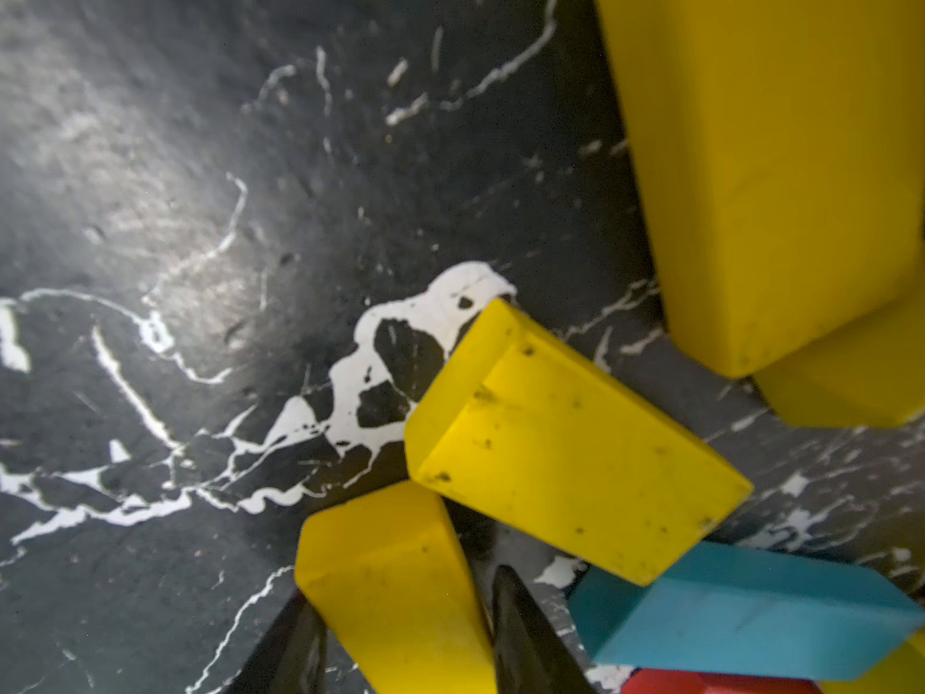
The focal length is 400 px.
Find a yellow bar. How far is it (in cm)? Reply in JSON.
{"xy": [569, 443], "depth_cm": 6.4}
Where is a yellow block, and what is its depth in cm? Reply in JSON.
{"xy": [383, 549], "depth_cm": 7.2}
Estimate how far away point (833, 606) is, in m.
0.097
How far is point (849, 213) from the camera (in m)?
0.052
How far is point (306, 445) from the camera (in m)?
0.078
